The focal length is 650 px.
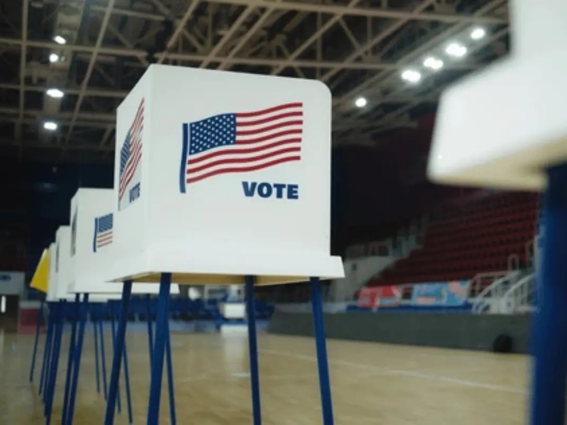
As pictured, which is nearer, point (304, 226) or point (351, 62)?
point (304, 226)

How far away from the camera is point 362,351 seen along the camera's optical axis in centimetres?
916

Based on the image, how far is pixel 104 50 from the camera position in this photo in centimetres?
1188

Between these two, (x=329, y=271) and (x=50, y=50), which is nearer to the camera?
(x=329, y=271)

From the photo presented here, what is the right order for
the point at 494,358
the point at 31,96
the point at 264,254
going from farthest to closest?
the point at 31,96
the point at 494,358
the point at 264,254

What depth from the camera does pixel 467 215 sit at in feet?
48.1

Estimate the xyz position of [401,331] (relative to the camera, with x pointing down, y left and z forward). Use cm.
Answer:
(199, -198, 1099)

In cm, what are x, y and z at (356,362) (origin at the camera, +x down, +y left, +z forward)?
(169, -83, 742)

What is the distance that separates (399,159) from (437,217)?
1815 mm

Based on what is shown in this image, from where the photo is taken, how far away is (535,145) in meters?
0.42

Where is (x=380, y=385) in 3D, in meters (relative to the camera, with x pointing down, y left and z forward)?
(1.33, -0.75, 5.04)

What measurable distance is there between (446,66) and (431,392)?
368 inches

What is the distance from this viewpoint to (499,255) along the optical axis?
1290 centimetres

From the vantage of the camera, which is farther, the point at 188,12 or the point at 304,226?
the point at 188,12

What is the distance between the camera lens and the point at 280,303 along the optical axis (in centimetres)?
2063

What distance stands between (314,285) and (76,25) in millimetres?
10375

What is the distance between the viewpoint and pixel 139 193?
1373mm

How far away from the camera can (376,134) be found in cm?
1813

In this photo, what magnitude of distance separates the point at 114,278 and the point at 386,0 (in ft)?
31.7

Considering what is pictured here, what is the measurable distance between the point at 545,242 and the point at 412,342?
1053cm

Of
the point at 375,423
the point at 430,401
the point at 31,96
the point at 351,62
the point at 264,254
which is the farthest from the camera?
the point at 31,96

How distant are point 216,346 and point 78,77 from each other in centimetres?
712

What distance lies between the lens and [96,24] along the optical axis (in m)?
12.3
